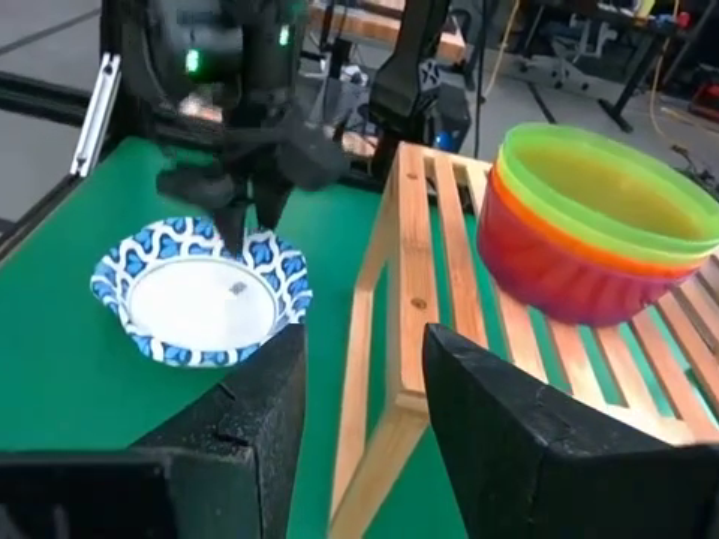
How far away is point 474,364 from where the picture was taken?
0.09 meters

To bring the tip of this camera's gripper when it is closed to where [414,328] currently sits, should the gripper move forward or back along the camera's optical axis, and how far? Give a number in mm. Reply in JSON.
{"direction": "forward", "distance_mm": 136}

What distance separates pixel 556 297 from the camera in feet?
0.86

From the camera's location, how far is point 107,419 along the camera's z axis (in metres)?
0.34

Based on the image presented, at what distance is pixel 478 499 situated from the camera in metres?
0.08

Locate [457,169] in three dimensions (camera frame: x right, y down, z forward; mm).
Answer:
(76, -79, 390)

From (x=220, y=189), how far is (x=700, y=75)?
16.445ft

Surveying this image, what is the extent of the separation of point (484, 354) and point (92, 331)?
0.39 m

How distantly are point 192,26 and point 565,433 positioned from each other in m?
0.33

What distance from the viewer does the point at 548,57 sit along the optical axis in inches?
167.80

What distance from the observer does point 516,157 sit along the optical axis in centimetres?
28.2

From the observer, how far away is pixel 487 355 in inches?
3.56

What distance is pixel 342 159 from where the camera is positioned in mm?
398

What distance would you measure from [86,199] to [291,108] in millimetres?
285

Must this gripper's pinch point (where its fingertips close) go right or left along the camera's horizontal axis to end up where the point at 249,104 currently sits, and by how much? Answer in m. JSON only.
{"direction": "left", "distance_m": 0.089}

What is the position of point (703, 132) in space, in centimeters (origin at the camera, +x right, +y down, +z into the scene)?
(269.0, -107.6, 396.8)

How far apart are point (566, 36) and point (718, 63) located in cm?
120.4

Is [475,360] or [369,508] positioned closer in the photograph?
[475,360]

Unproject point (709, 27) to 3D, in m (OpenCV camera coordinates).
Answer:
(2.764, -1.917, 4.010)

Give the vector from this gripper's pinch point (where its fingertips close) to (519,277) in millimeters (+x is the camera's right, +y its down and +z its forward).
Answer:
(82, -14, 159)

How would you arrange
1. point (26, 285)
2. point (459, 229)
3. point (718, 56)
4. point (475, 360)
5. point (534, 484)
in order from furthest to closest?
point (718, 56), point (26, 285), point (459, 229), point (475, 360), point (534, 484)

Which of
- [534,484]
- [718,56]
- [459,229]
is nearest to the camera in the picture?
[534,484]

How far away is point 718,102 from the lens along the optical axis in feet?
13.54

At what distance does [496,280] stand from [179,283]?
286 millimetres

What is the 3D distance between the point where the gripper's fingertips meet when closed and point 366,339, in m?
0.35

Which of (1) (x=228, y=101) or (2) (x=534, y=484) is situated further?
(1) (x=228, y=101)

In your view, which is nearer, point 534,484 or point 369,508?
point 534,484
